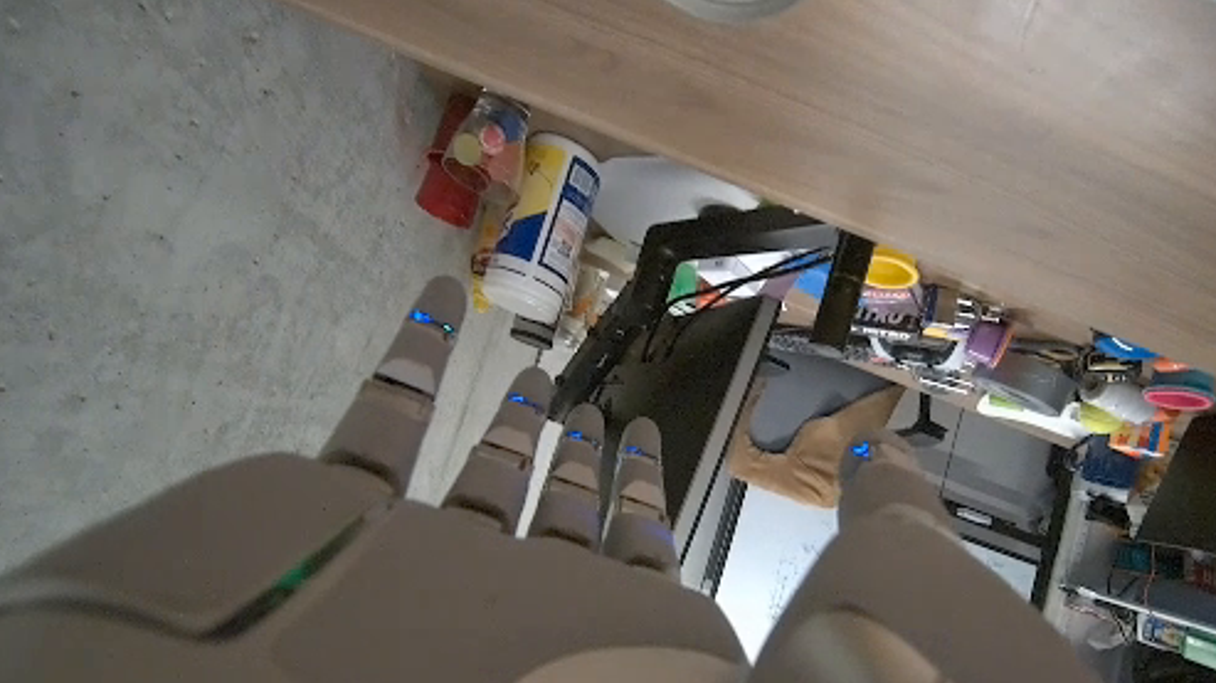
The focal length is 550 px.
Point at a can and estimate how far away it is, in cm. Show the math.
Location: (531, 274)
Endpoints: (509, 215), (582, 238)
Apparent size = sqrt((582 - 509)^2 + (238 - 215)^2) = 77 px
True size ≈ 9.5 cm
Distance from the camera = focal length * true size / apparent size = 550 * 9.5 / 77 = 67.9 cm
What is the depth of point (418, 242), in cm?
82.2
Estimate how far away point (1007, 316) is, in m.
0.77
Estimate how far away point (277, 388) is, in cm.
60.4
